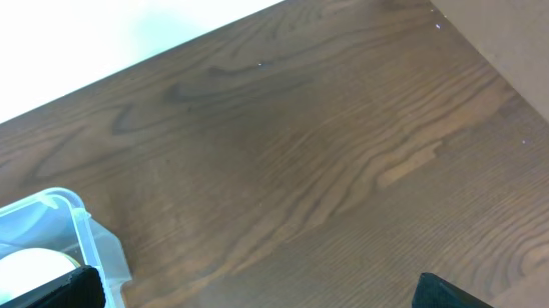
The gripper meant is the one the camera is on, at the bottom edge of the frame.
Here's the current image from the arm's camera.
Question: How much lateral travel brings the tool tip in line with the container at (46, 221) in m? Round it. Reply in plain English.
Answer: Lining my fingers up with the container at (46, 221) takes a sideways move of 0.21 m to the left.

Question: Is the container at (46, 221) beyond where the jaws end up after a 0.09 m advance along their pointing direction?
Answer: Yes

